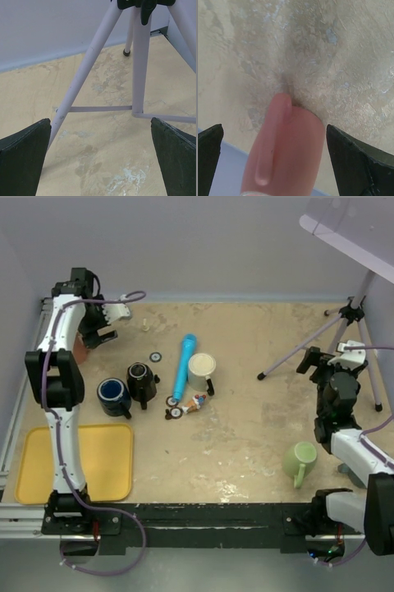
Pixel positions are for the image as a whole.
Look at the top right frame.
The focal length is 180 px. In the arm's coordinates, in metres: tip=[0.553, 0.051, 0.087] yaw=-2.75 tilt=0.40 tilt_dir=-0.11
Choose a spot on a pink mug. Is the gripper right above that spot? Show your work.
Pink mug: at (290, 149)
Where the gripper would land: (296, 88)
Gap right in the picture ≈ 0.012 m (measured in the arm's xy plane; from this camera angle, the point appears left of the landing spot)
Gap up in the picture ≈ -0.031 m
Picture right, in the arm's axes = (cos(yaw), sin(yaw)) = (cos(-2.75), sin(-2.75)) = (-0.924, -0.382)
Picture up, in the arm's axes = (-sin(yaw), cos(yaw)) = (0.382, -0.924)
Move = gap right × picture right + gap up × picture up = 0.012 × (-0.924, -0.382) + (-0.031) × (0.382, -0.924) = (-0.023, 0.024) m
Goal = tip + move = (0.553, 0.051) + (-0.023, 0.024) = (0.530, 0.075) m
Length of the move = √((-0.023)² + 0.024²) = 0.033 m
Lined up (within 0.02 m)? 0.033 ≥ 0.02, so no
